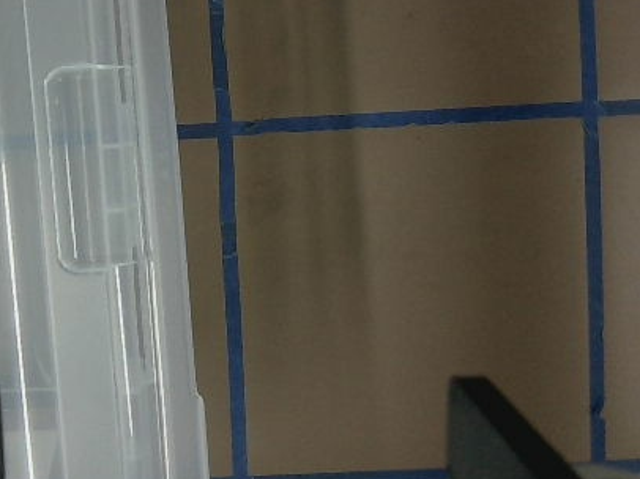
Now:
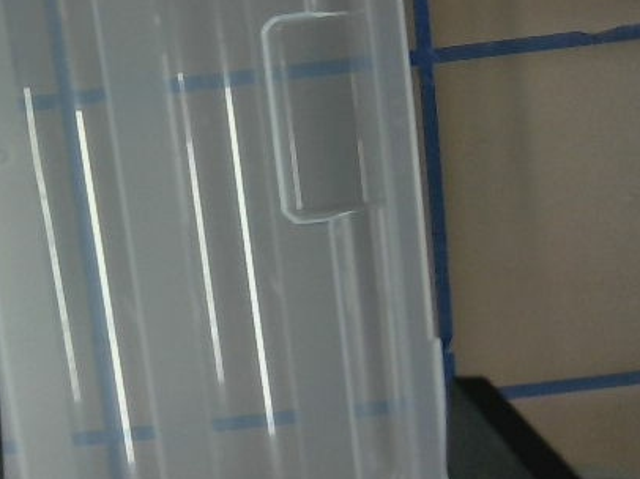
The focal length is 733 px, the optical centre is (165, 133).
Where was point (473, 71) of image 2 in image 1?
[638, 127]
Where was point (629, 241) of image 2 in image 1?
out of view
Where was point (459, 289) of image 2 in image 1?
[612, 351]
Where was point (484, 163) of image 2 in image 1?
out of view
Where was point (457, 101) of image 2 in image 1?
[620, 157]
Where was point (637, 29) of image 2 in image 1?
out of view
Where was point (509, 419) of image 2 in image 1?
on the gripper
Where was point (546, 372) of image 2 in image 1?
out of view
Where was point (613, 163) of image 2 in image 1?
out of view
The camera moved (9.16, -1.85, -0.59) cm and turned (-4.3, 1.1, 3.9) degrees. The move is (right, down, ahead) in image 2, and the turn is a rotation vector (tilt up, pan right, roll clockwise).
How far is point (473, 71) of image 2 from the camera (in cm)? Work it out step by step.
In image 1: (638, 127)
Lens distortion: small
Corrected for the turn = (638, 127) rotated by (4.3, -1.1, -3.9) degrees = (617, 41)
Parallax in x = 617 - 473 = 144 px
Pixels from centre = 617 - 165 = 452 px
Depth = (focal length · move right - pixels from centre · move ahead) / parallax = (733 · 9.16 - 452 · (-0.59)) / 144 = (6714.28 - (-266.68)) / 144 = 6980.96 / 144 = 48.5 cm
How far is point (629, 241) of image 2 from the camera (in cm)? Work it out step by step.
In image 1: out of view, so can't triangulate
Estimated depth ≈ 49.0 cm
